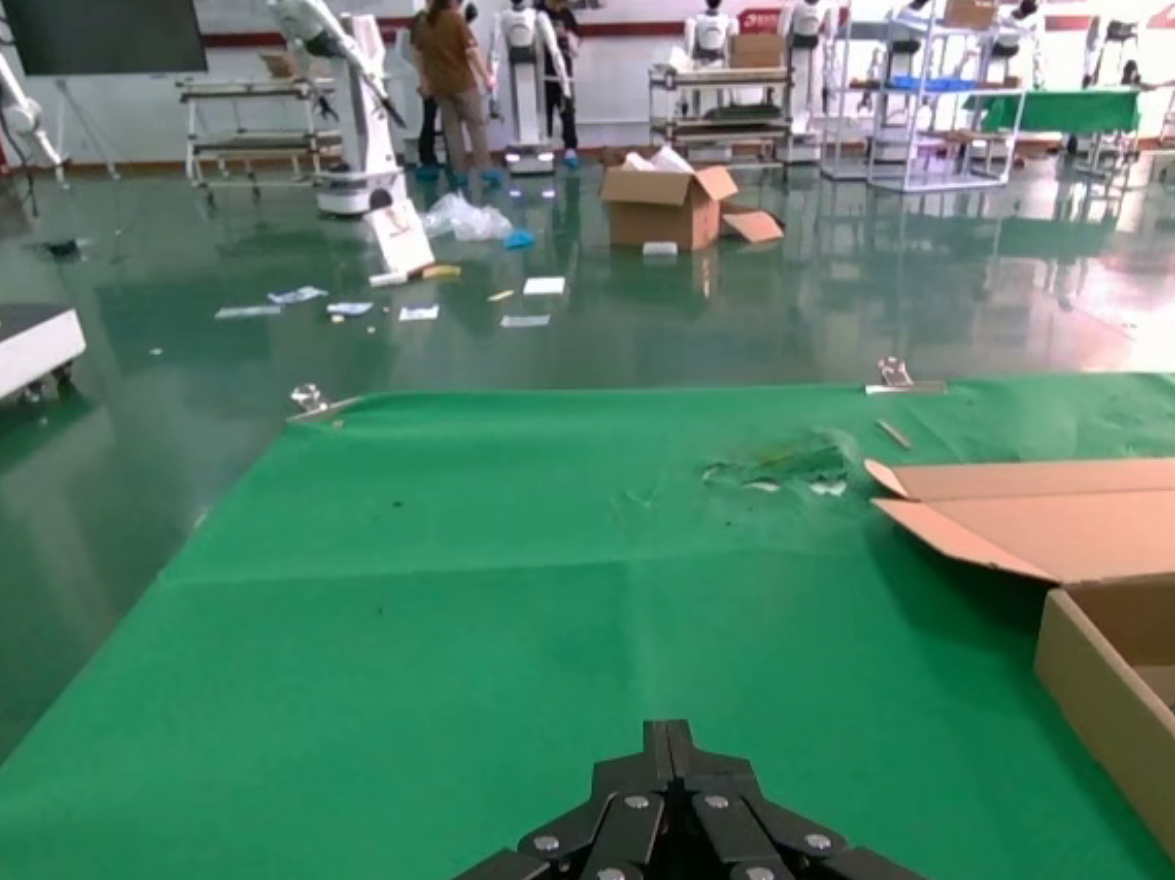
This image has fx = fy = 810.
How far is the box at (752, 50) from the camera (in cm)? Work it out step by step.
Actual span ≈ 30.9 cm
Edge pixels: (732, 50), (784, 50)
Apparent span = 784 - 732 = 52 px
Depth = focal length × actual span / apparent span = 810 × 30.9 / 52 = 481.3 cm
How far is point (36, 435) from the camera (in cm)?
226.6
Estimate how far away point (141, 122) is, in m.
5.14
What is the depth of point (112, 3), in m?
4.42
